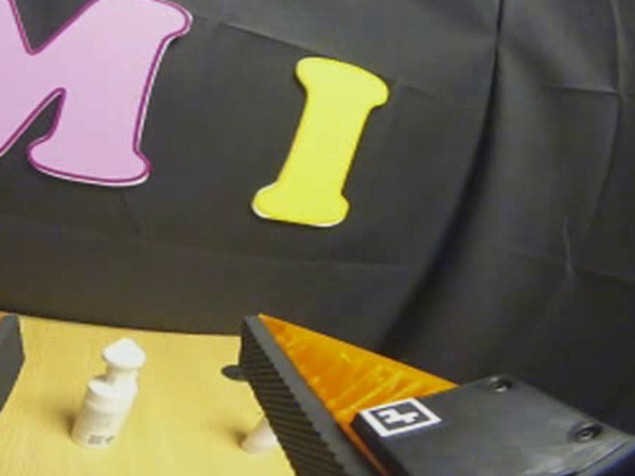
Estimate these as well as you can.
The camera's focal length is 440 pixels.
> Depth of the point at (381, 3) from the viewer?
64.6 cm
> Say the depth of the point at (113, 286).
57.7 cm
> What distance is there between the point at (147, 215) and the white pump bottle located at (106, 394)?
29.8 cm
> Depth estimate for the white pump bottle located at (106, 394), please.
34.9 cm
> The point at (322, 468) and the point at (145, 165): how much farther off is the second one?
43.9 cm
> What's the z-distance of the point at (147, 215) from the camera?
55.8 cm
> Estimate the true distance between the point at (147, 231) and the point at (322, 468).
54.3 cm
